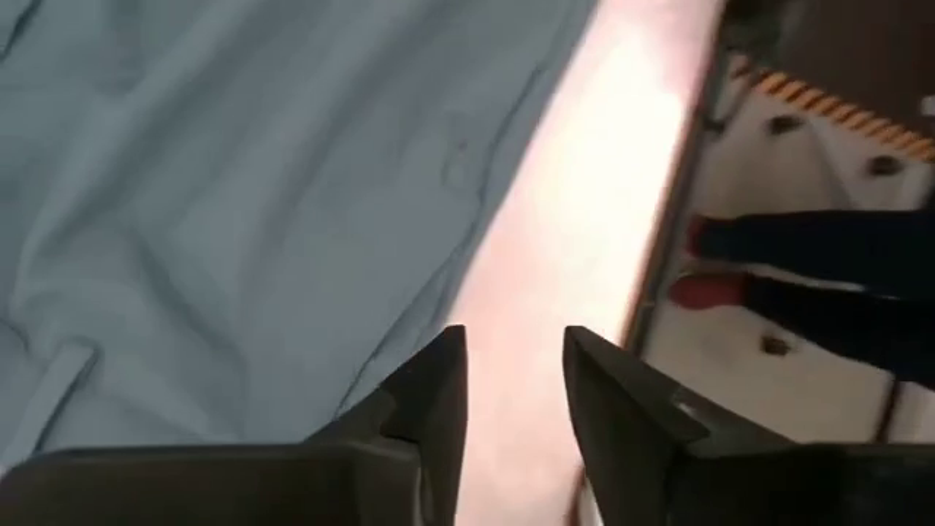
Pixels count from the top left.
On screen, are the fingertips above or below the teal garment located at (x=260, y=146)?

Below.

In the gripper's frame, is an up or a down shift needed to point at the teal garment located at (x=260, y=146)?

Up.

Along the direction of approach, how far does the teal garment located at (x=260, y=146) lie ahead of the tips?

Approximately 13.8 cm.

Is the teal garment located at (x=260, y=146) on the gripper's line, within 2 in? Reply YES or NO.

NO

